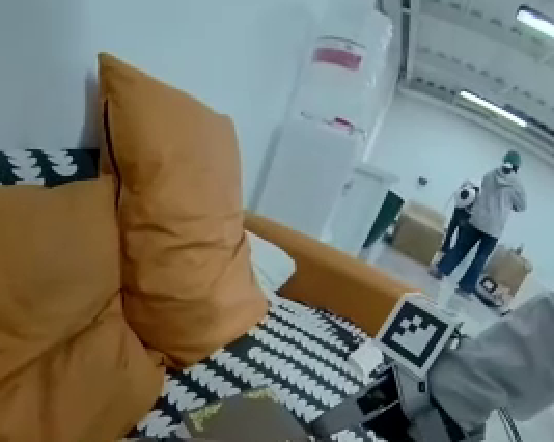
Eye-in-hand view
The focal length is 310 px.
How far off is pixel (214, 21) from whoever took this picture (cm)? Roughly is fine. 72
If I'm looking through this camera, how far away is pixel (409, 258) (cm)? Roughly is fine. 442
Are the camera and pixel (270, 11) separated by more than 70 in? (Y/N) N
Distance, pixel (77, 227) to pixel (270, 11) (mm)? 926
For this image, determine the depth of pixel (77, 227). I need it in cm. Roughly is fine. 33
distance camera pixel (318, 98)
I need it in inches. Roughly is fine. 50
